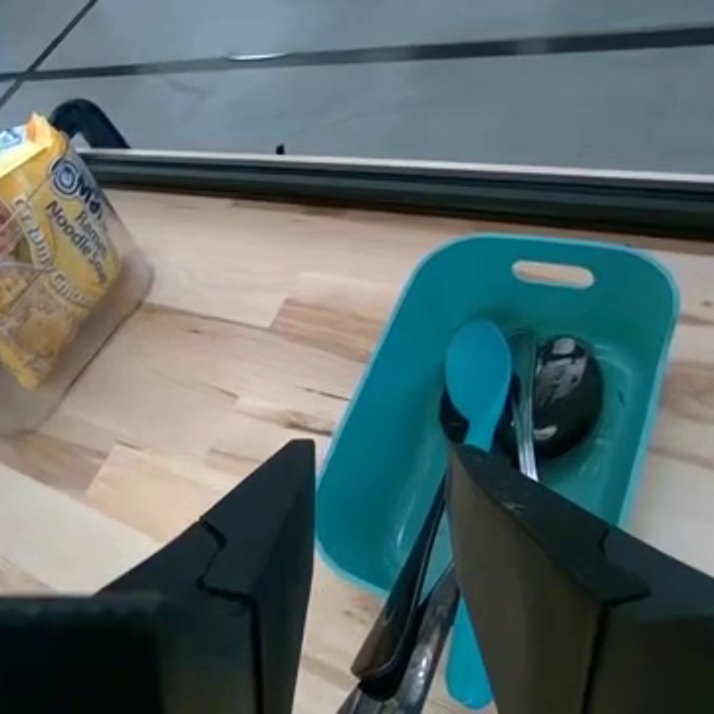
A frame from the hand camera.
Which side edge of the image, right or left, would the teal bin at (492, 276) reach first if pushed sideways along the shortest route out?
right
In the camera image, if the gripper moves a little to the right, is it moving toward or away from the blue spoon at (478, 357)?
toward
